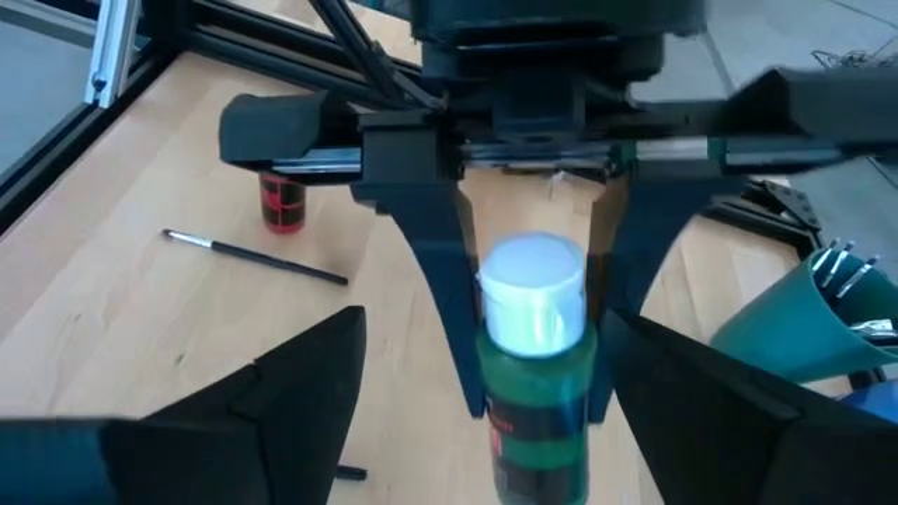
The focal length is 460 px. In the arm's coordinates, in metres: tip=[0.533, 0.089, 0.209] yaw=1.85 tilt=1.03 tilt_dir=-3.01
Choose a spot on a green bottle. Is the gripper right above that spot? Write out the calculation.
Green bottle: pixel (535, 372)
Going straight down, the gripper lands at: (484, 337)
Offset right in the image ≈ 0.015 m
Offset up in the image ≈ -0.007 m
Image right, in the arm's axes = (cos(yaw), sin(yaw)) = (cos(1.85), sin(1.85)) = (-0.276, 0.961)
Image up, in the arm's axes = (-sin(yaw), cos(yaw)) = (-0.961, -0.276)
Move = offset right * image right + offset up * image up = 0.015 * (-0.276, 0.961) + (-0.007) * (-0.961, -0.276) = (0.003, 0.016) m
New position = tip + move = (0.533, 0.089) + (0.003, 0.016) = (0.536, 0.105) m
Length of the move = sqrt(0.003^2 + 0.016^2) = 0.016 m
Lined up (within 0.02 m)? 0.016 < 0.02, so yes
